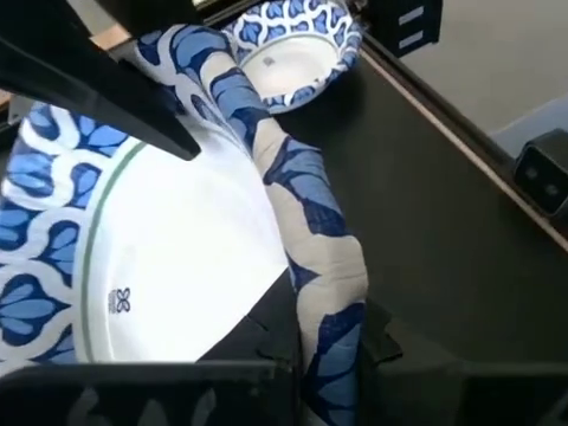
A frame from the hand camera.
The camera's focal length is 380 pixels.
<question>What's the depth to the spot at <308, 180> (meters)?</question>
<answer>Looks like 0.077 meters.</answer>
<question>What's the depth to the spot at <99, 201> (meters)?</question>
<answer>Looks like 0.164 meters.</answer>
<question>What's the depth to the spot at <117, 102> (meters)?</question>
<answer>Looks like 0.114 meters.</answer>
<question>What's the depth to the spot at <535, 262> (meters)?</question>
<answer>Looks like 0.275 meters.</answer>
